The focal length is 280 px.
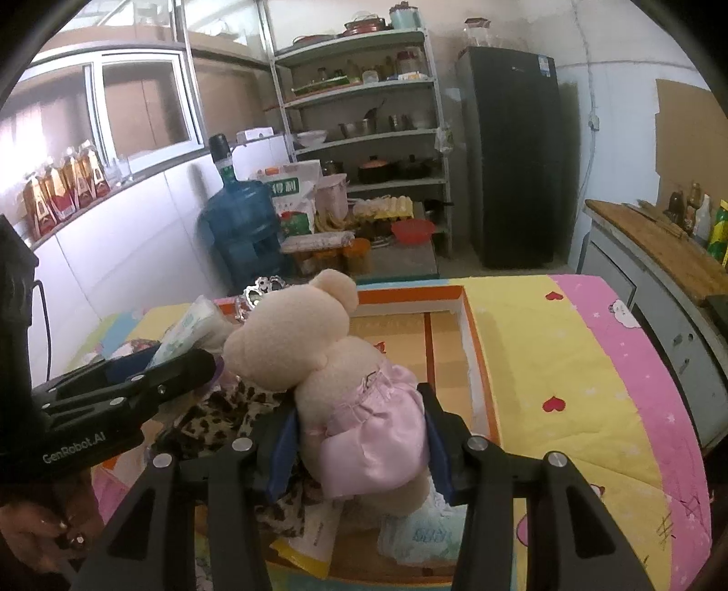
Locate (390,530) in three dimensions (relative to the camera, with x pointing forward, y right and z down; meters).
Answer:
(0.097, 0.013, 0.093)

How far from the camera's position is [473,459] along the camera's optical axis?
0.223 ft

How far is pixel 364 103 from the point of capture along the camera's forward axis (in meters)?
1.559

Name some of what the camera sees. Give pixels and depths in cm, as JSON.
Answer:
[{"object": "leopard-print cloth", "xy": [218, 418], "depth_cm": 11.3}, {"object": "teddy bear", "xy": [327, 364], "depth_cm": 9.8}]

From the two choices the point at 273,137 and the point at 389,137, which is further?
the point at 389,137

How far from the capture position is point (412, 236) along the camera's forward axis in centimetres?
103.2

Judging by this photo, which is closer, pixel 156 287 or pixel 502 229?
pixel 156 287

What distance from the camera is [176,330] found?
14.3cm

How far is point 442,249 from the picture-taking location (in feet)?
6.312

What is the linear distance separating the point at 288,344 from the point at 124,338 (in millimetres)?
474

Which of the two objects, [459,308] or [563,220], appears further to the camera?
[563,220]

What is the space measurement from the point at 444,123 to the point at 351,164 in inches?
30.05

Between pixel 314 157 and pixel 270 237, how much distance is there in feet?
3.996

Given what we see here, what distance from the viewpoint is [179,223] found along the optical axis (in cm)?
75.8

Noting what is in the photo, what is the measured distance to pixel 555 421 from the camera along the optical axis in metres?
0.153

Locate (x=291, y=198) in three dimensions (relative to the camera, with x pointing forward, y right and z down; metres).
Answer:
(1.160, -0.313, -0.542)

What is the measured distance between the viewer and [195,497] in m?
0.060

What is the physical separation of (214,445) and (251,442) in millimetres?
49
